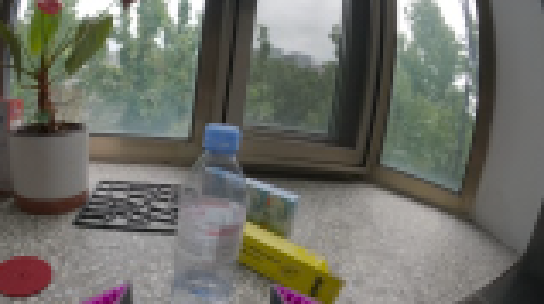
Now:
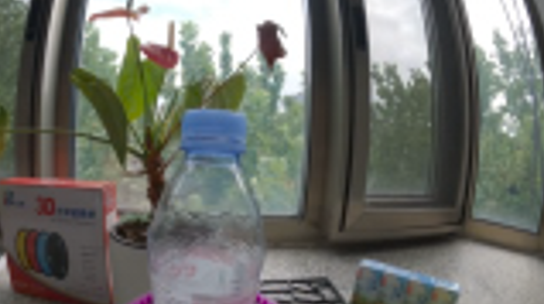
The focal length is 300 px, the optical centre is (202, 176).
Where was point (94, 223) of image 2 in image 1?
[2, 126]
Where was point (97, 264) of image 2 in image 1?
[3, 158]
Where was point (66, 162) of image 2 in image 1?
out of view
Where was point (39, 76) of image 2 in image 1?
out of view
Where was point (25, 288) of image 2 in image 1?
out of view
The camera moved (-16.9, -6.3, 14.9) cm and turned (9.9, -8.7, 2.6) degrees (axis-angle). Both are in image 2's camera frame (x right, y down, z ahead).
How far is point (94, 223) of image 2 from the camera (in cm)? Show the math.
Same point in image 1: (2, 126)
Lens distortion: too large to triangulate
Depth by eye: about 42.3 cm
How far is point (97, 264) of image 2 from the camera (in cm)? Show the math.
Same point in image 1: (3, 158)
Lens distortion: too large to triangulate
Depth by eye: about 43.2 cm
